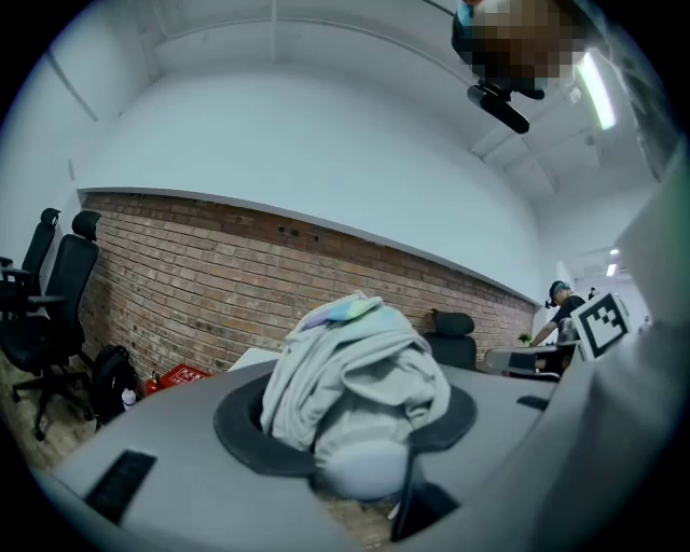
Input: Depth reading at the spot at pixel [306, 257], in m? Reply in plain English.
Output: That's 0.859 meters.
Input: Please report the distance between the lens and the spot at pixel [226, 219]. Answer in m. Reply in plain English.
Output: Somewhere near 0.773 meters.
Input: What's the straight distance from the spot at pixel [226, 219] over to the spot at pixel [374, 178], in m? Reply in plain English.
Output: 0.877 meters
